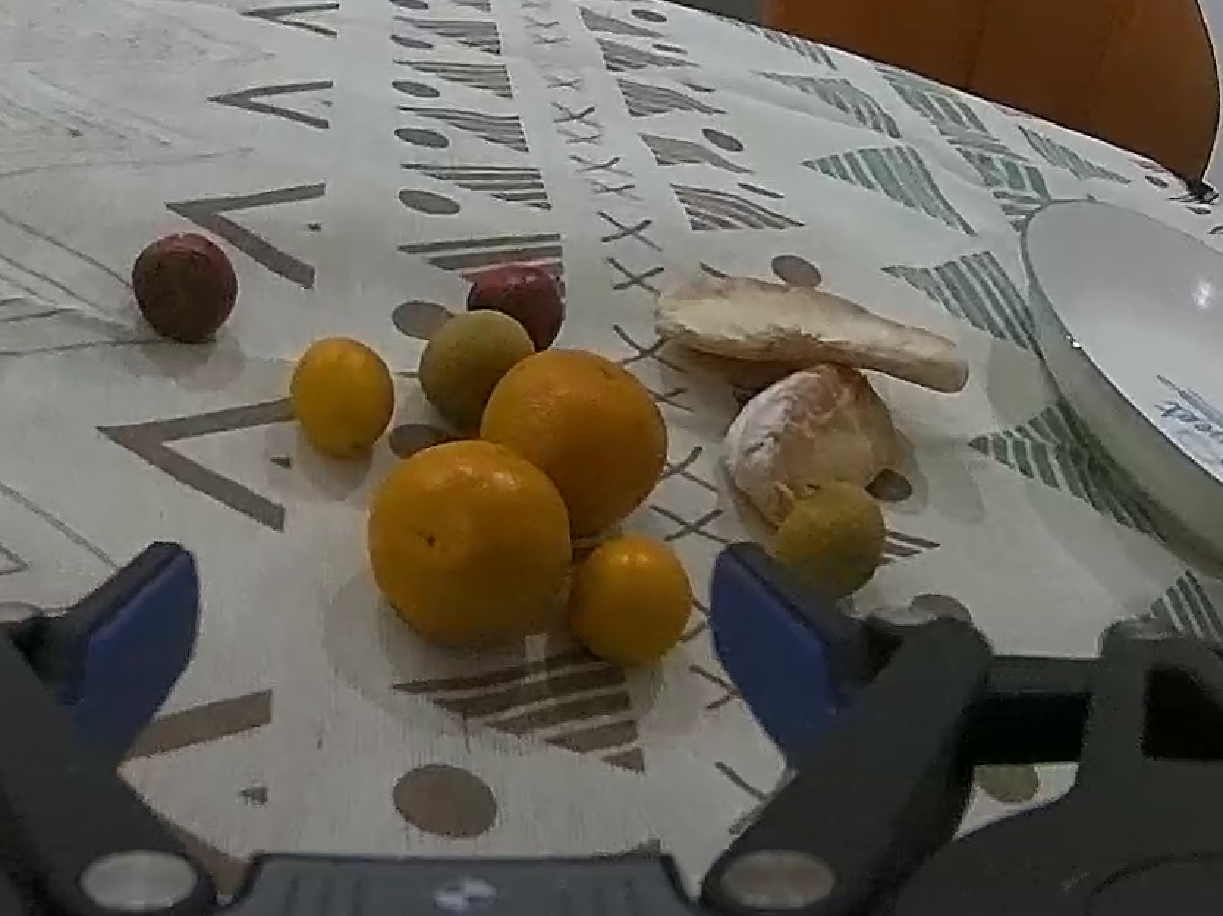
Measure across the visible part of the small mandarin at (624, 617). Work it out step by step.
Physical span: about 2.6 cm
Edge pixels: (610, 661), (651, 539)
Span in the image = sqrt((651 - 610)^2 + (661 - 539)^2) = 129 px
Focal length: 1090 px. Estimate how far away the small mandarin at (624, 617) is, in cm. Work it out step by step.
Depth = focal length * physical span / span in the image = 1090 * 2.6 / 129 = 22.0 cm
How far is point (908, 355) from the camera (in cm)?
28.0
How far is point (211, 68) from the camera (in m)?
0.39
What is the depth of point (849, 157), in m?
0.45
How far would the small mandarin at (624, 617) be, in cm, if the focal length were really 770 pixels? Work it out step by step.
Depth = focal length * physical span / span in the image = 770 * 2.6 / 129 = 15.5 cm
